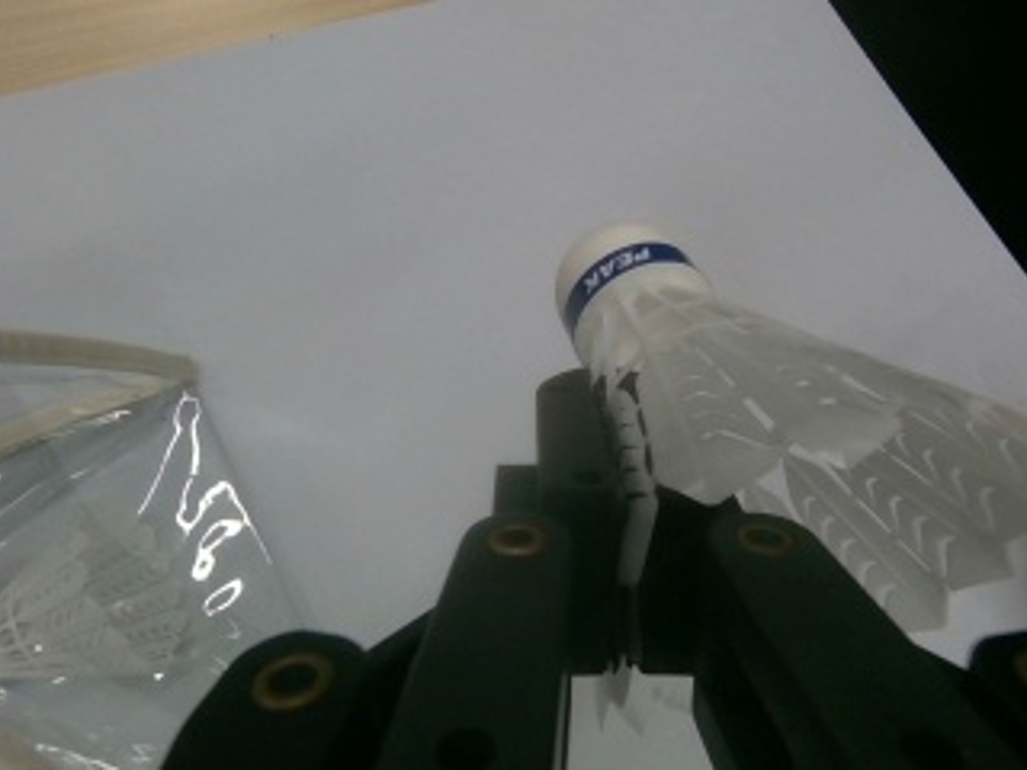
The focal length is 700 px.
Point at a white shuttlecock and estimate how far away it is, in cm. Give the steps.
Pixel: (85, 617)
Endpoints: (50, 549), (56, 674)
Apparent size = sqrt((56 - 50)^2 + (674 - 549)^2) = 125 px
True size ≈ 4.2 cm
Distance = focal length * true size / apparent size = 700 * 4.2 / 125 = 23.5 cm
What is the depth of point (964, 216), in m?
0.493
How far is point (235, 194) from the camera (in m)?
0.327
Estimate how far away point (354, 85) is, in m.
0.365
